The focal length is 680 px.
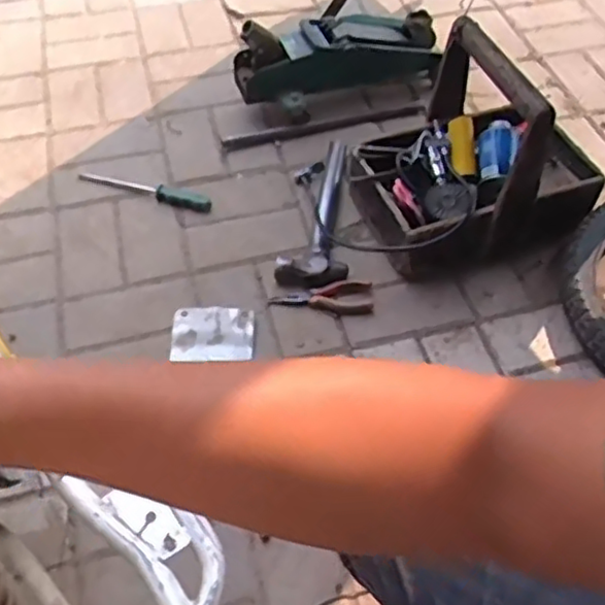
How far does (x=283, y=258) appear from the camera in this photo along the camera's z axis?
3.346 feet

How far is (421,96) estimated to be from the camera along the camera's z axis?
126.2cm

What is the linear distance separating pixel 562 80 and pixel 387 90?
33.7 centimetres

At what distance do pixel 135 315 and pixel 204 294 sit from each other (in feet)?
0.348

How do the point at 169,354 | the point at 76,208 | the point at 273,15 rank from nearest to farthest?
1. the point at 169,354
2. the point at 76,208
3. the point at 273,15

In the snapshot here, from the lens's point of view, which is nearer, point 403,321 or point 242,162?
point 403,321

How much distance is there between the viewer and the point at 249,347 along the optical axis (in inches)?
37.85

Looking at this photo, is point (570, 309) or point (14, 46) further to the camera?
point (14, 46)

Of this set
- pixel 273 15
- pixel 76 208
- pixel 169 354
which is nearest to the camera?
pixel 169 354

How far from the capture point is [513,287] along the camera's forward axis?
103.3cm

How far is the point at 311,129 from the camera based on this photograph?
47.10 inches

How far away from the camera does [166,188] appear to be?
1130 millimetres

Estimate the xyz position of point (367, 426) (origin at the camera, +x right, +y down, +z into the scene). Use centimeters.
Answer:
(2.8, 5.3, 29.0)

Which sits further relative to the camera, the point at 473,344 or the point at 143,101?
the point at 143,101

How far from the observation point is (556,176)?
106.9cm

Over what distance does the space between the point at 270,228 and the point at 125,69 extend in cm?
51.0

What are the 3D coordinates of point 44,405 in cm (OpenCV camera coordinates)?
(-9.8, 3.9, 26.1)

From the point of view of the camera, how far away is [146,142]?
47.65 inches

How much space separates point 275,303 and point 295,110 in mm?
392

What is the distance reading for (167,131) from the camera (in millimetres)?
1226

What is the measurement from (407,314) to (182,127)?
54.9 centimetres

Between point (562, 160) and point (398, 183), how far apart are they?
280 millimetres

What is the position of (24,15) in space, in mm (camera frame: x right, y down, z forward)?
(-577, -595, 1424)
